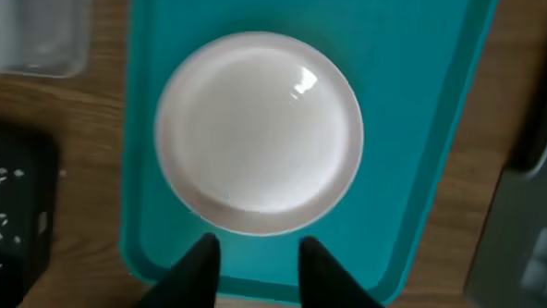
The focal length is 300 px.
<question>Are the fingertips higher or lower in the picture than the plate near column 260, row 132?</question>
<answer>lower</answer>
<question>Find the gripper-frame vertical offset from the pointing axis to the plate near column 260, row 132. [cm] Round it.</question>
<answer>5 cm down</answer>
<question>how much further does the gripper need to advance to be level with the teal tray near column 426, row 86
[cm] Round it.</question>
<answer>21 cm</answer>
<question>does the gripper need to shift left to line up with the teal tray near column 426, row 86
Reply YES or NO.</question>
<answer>NO</answer>
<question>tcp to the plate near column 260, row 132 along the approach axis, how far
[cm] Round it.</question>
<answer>19 cm</answer>
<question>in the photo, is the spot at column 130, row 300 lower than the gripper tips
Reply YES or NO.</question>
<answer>YES</answer>
